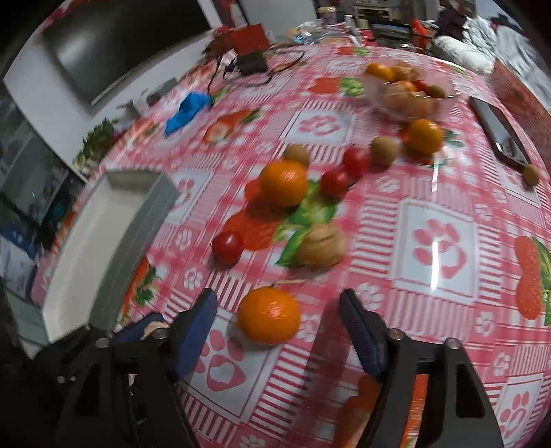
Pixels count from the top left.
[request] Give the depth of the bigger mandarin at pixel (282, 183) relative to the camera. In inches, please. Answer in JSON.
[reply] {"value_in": 5.7}
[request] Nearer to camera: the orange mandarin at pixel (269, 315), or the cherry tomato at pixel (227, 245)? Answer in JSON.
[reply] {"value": "orange mandarin"}
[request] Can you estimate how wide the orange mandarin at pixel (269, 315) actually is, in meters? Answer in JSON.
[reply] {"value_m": 0.036}
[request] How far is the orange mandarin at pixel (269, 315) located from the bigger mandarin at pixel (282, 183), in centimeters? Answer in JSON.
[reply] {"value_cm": 8.8}
